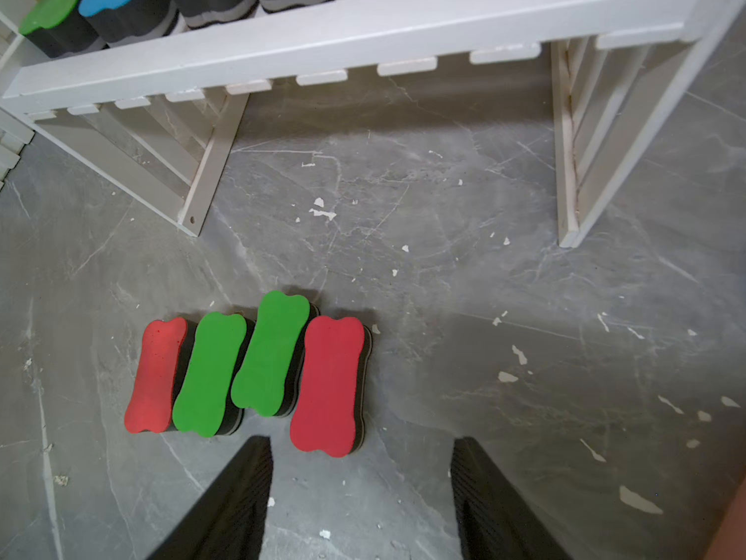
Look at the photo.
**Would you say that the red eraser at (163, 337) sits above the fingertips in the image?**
Yes.

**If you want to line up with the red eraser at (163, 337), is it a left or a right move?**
Left.

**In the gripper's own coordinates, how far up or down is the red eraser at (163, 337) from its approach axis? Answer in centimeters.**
6.2 centimeters down.

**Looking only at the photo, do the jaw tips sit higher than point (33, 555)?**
Yes.

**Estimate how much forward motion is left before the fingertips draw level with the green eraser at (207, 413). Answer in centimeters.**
8.4 centimeters.

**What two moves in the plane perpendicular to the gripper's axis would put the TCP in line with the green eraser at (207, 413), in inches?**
3.6 inches left, 3.3 inches down.

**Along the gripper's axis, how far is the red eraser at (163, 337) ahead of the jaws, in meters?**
0.128 meters.

